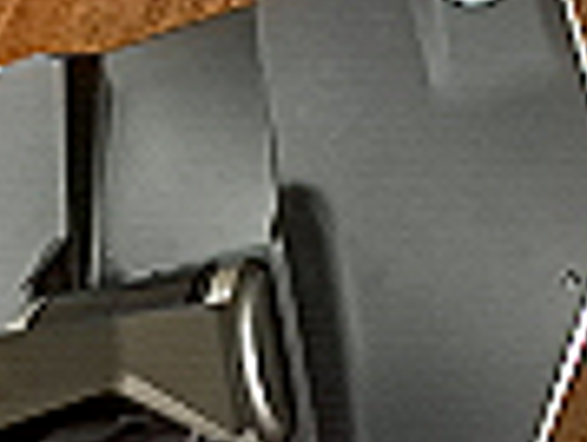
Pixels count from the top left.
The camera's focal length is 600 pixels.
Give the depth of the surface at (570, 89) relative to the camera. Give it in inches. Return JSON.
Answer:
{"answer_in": 15.6}
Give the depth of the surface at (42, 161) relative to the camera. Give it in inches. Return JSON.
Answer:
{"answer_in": 20.8}
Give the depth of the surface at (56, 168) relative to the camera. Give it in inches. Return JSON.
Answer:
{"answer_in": 20.5}
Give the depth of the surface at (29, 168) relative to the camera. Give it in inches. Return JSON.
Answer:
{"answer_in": 20.9}
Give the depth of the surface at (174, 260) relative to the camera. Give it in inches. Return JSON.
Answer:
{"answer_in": 19.6}
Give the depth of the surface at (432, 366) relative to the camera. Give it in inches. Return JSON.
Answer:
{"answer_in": 15.7}
